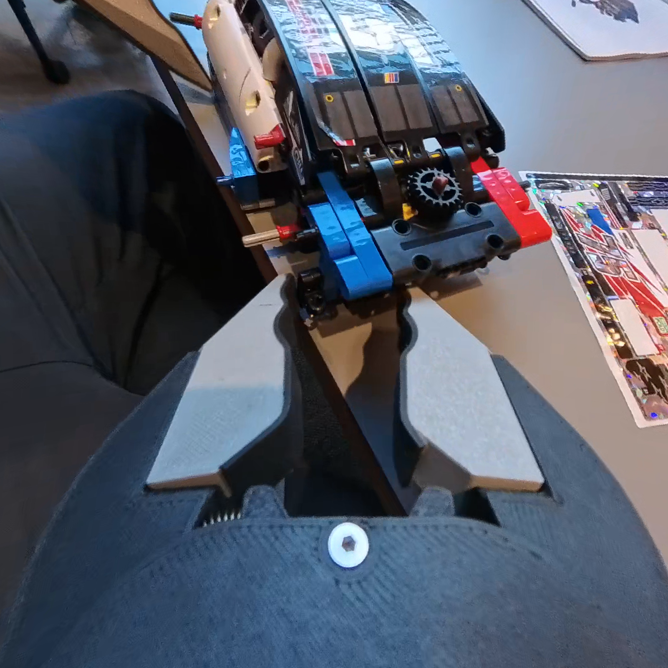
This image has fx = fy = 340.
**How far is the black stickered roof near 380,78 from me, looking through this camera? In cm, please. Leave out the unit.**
12.3

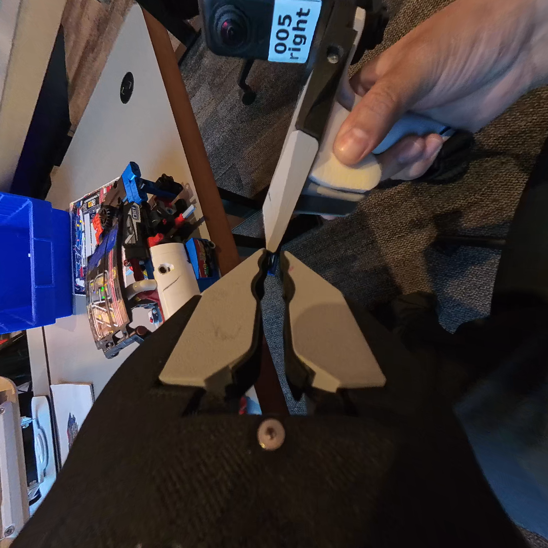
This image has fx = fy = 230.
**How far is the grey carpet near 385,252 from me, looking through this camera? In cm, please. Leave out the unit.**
74.2

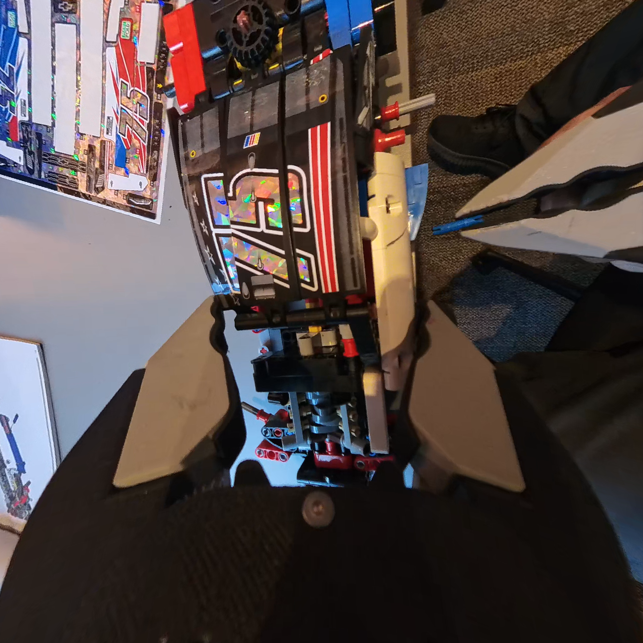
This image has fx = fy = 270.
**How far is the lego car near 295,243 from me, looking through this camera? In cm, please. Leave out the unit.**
10.1

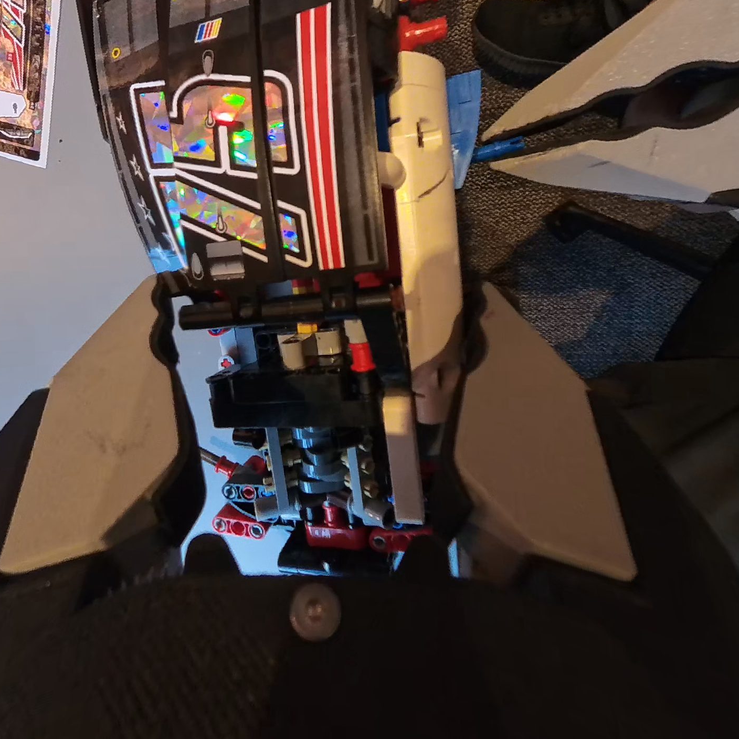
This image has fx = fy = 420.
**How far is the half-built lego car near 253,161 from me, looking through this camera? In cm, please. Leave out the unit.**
9.2

